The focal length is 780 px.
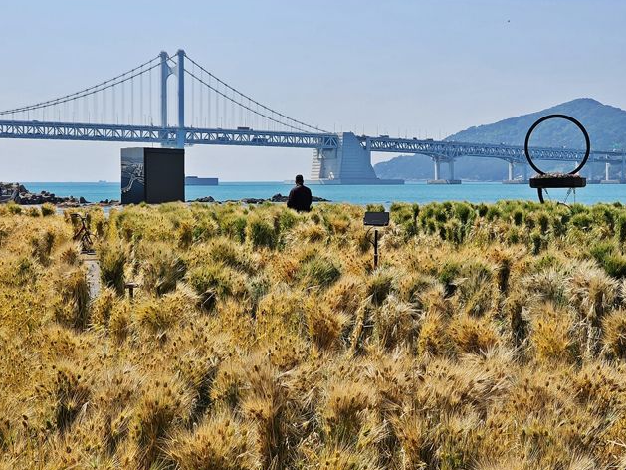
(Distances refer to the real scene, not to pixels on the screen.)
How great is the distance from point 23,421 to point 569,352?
305cm

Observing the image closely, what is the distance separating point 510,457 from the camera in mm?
3040

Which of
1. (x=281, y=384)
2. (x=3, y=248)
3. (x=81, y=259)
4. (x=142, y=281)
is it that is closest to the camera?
(x=281, y=384)

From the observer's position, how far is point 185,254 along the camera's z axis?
7.27 meters

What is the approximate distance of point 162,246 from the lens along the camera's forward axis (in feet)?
24.0

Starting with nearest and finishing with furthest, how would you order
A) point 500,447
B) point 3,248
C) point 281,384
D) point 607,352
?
point 500,447
point 281,384
point 607,352
point 3,248

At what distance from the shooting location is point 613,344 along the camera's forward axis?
4.74 meters

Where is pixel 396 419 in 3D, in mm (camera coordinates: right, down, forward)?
(361, 796, 3375)

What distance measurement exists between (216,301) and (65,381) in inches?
84.4

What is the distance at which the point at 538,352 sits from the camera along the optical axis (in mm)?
4593

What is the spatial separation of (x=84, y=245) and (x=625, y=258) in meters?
7.11

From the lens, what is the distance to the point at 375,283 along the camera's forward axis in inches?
235

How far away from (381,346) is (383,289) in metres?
1.21

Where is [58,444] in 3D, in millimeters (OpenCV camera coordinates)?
(-990, 815, 3080)

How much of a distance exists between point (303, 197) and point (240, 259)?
5.27 m

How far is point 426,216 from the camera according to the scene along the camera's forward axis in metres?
11.4

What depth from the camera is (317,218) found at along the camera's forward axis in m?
11.3

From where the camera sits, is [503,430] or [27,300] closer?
[503,430]

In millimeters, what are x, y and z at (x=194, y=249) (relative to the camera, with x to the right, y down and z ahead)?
(-1130, 138, 7519)

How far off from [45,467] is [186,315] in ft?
7.69

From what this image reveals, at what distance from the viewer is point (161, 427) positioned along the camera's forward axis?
3.41 metres

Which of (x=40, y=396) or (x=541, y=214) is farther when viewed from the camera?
(x=541, y=214)

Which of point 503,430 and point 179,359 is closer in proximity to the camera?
point 503,430
